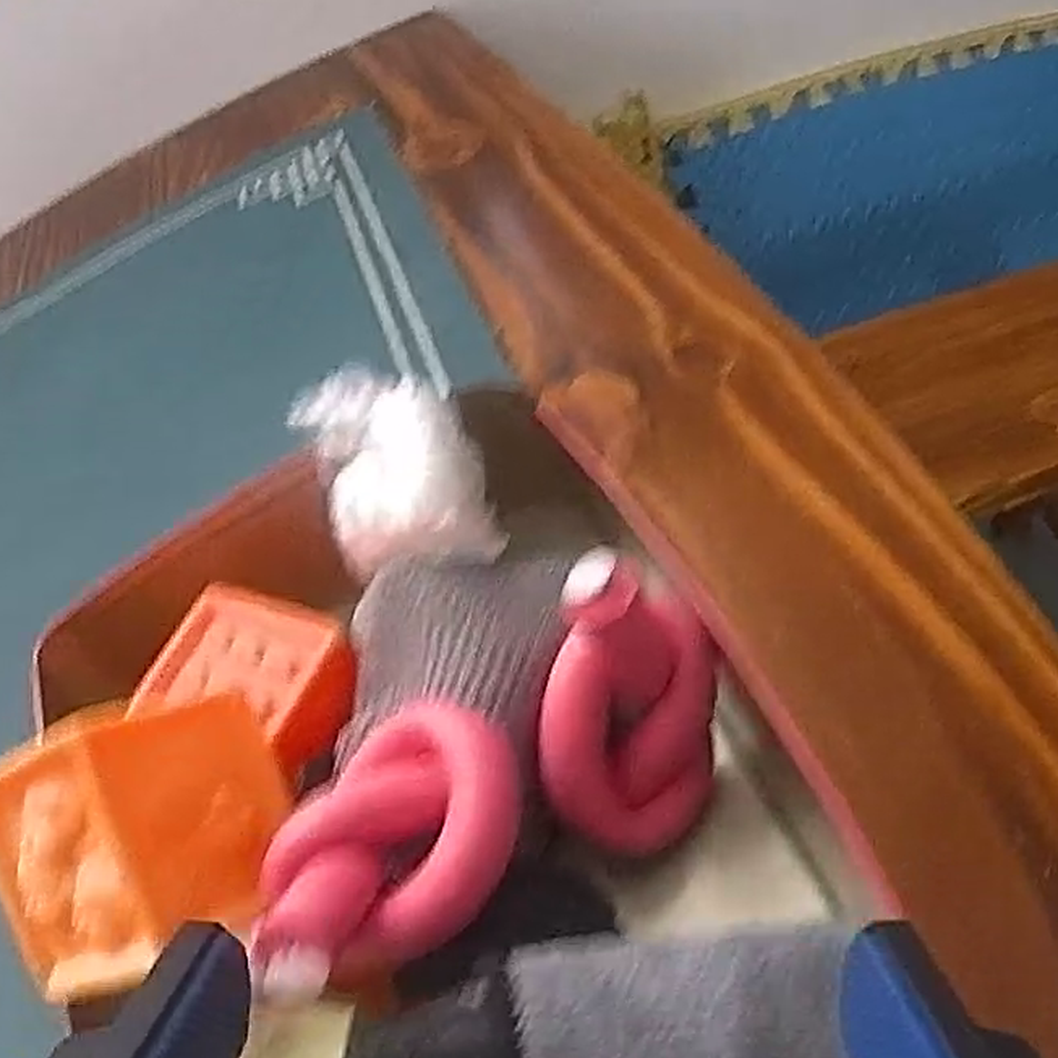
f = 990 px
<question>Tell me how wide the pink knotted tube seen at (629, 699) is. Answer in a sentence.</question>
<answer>The pink knotted tube seen at (629, 699) has a width of 3.9 centimetres.</answer>
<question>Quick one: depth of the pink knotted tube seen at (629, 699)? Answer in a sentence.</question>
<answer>Looking through the camera, the pink knotted tube seen at (629, 699) is about 22.3 centimetres away.</answer>
